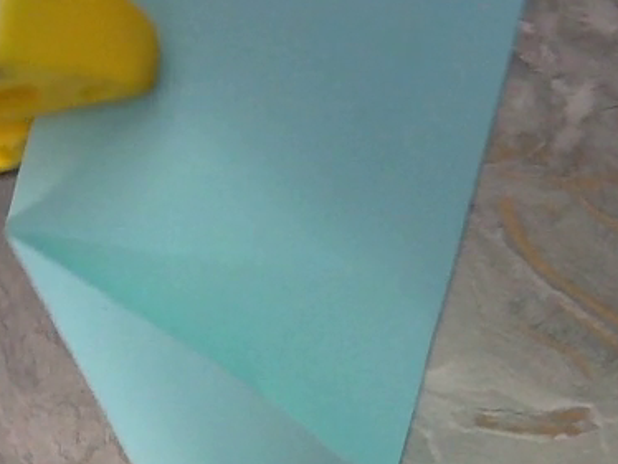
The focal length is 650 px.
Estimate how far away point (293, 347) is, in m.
0.147
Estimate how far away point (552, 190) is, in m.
0.144
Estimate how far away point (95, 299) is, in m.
0.141
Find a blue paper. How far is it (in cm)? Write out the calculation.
Pixel: (235, 238)
Endpoints: (14, 207), (435, 322)
Apparent size = √((435 − 14)² + (322 − 207)²) = 436 px
Actual size ≈ 9.8 cm
Depth = focal length × actual size / apparent size = 650 × 9.8 / 436 = 14.6 cm
